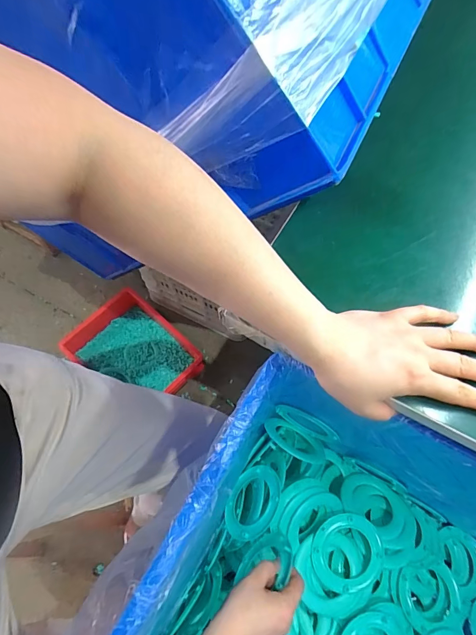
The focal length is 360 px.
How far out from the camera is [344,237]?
0.38 m

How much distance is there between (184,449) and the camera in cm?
51.1

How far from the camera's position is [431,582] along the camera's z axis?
0.54 meters

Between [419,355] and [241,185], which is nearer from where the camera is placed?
[419,355]

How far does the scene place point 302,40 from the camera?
0.31 m

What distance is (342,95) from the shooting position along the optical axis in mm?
354

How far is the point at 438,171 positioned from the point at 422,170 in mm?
21

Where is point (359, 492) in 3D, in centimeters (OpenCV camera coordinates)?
(20.6, 29.7, 57.8)

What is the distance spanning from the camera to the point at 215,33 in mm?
306

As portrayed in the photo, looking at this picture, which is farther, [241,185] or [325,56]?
[241,185]

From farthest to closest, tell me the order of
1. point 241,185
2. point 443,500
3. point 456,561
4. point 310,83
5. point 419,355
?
point 456,561, point 443,500, point 241,185, point 310,83, point 419,355

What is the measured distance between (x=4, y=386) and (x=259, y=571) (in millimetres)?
354

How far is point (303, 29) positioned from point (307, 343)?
0.857 ft

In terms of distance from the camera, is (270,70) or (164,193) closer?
(164,193)

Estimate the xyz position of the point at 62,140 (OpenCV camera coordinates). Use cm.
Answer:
(-9.1, -9.1, 20.2)

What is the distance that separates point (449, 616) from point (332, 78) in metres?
0.73

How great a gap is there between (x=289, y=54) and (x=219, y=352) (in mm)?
868

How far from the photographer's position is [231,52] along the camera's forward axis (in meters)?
0.31

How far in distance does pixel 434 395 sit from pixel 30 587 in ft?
3.32

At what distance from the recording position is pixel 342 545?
52.0 centimetres

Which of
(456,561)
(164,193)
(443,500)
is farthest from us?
(456,561)

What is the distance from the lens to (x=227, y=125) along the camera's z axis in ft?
1.14

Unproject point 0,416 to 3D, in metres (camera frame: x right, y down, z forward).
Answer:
(-0.246, 0.105, 0.386)
